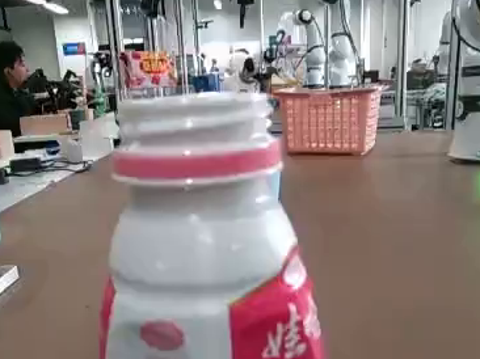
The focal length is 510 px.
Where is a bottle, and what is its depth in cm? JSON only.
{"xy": [213, 354], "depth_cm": 11.1}
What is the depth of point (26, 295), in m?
0.531
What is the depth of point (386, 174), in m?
1.065
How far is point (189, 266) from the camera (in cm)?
10.9
